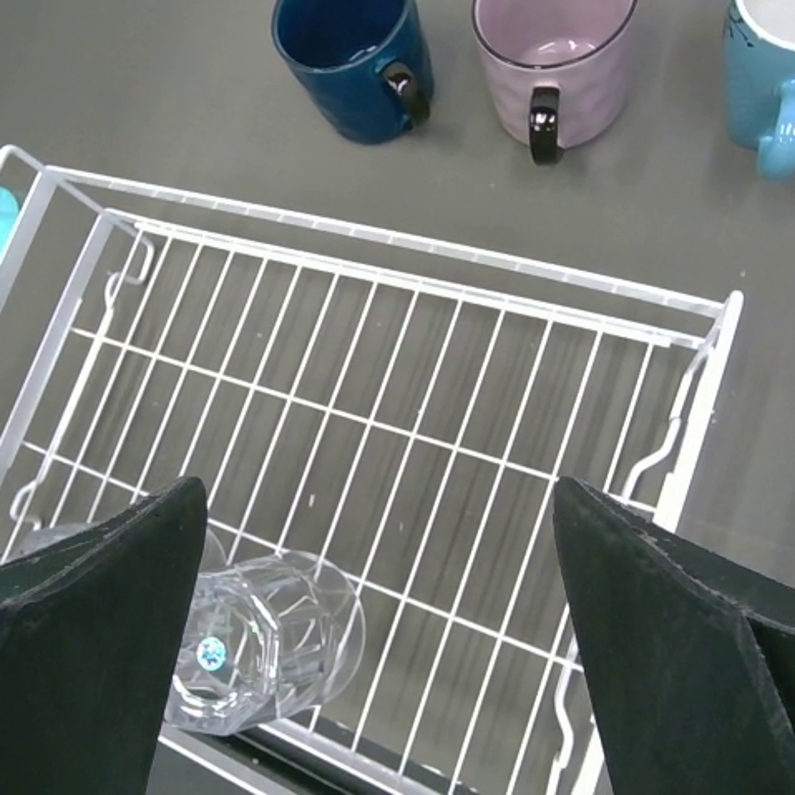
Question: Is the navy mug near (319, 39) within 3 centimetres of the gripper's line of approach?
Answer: no

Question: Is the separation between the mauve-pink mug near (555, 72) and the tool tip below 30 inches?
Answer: yes

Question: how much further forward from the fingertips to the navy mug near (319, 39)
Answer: 38.7 centimetres

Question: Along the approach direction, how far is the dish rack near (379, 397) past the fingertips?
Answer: 19.0 centimetres

